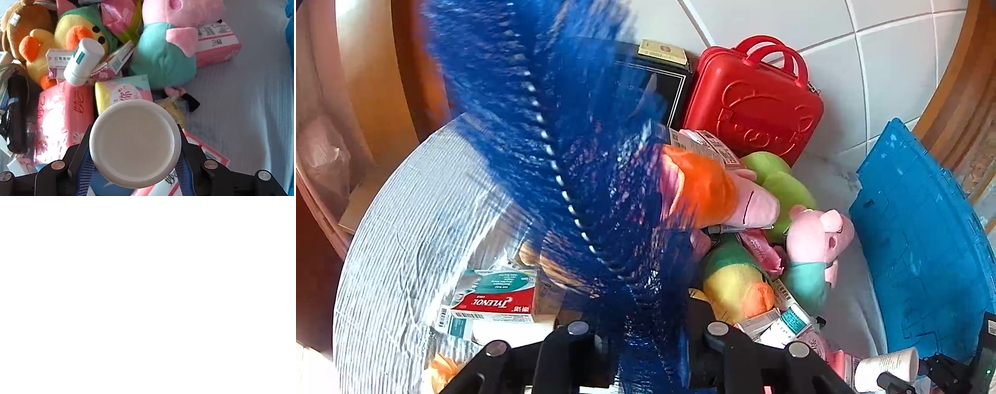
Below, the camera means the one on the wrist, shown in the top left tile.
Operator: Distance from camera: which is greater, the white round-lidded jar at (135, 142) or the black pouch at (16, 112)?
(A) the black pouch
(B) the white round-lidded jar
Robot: A
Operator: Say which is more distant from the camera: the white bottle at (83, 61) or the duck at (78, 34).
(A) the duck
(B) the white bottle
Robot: A
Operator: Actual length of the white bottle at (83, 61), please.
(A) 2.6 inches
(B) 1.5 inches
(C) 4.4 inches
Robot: A
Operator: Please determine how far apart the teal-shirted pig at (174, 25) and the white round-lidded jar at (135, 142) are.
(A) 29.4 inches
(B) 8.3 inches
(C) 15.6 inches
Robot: B
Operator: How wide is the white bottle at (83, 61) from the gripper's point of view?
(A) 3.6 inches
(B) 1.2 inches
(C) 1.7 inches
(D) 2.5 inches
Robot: B
